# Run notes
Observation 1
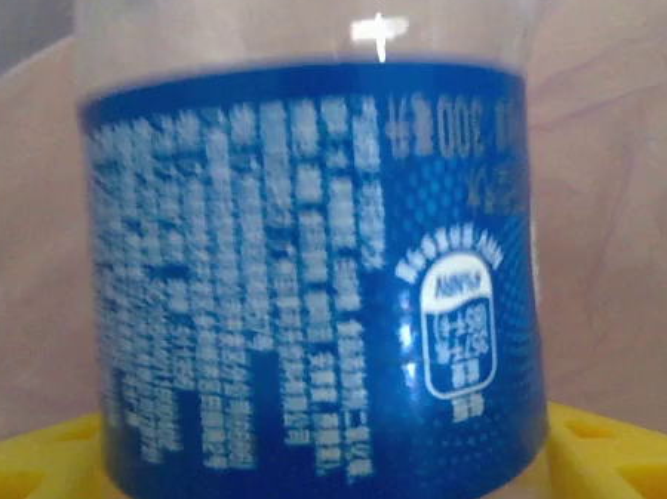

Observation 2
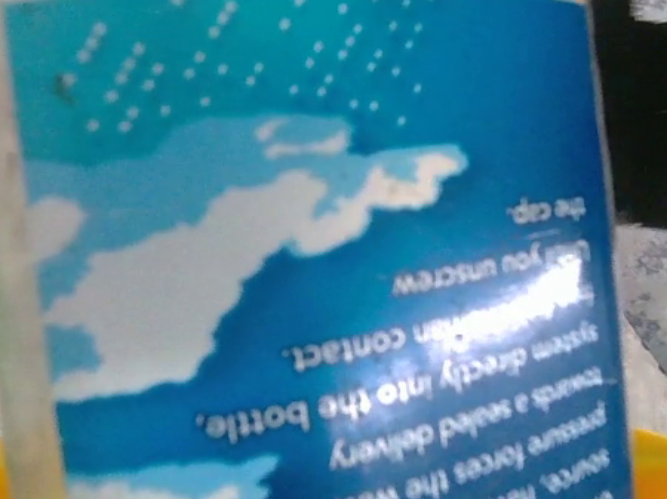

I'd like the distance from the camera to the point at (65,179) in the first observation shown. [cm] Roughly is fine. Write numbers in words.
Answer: twenty centimetres
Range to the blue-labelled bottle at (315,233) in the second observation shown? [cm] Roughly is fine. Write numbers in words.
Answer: five centimetres
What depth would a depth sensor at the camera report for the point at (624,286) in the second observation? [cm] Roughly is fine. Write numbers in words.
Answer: sixty-four centimetres
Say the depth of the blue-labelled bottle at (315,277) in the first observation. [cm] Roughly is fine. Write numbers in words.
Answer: six centimetres
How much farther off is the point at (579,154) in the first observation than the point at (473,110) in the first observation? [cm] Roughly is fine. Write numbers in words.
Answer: fourteen centimetres
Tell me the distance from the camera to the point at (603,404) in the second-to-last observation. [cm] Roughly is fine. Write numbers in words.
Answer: twenty-four centimetres
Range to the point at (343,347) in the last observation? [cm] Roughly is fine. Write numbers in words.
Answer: five centimetres
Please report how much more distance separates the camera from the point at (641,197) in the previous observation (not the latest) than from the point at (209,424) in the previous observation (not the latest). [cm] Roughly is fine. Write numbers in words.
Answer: thirteen centimetres
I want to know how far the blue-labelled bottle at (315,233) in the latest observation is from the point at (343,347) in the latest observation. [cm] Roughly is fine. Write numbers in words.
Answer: one centimetre
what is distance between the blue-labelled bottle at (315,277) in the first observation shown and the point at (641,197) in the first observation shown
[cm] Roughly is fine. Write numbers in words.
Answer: seventeen centimetres
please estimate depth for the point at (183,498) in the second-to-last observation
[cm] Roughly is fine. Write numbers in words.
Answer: six centimetres
